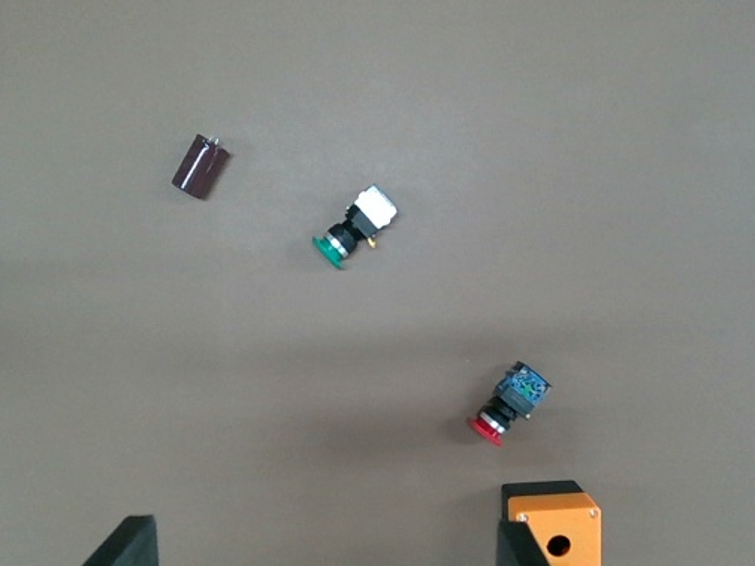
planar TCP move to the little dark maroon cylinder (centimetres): left by 14; up by 16
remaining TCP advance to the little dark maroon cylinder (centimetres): 38
